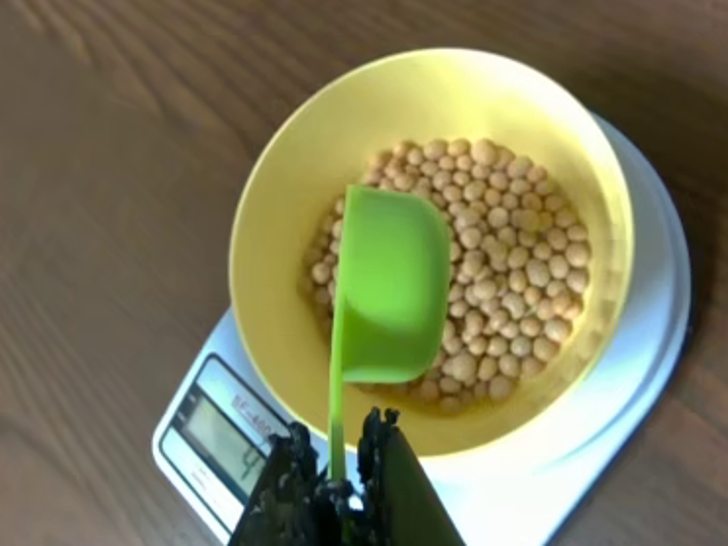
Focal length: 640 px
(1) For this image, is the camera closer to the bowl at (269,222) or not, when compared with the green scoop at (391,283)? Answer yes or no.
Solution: no
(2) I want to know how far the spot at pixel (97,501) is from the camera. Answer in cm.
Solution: roughly 31.2 centimeters
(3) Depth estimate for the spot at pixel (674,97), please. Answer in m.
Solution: roughly 0.244 meters
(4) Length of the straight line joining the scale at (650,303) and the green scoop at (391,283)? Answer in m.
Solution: roughly 0.115 meters
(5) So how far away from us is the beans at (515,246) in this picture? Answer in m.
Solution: roughly 0.207 meters
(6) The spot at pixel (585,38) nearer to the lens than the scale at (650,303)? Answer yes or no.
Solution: no
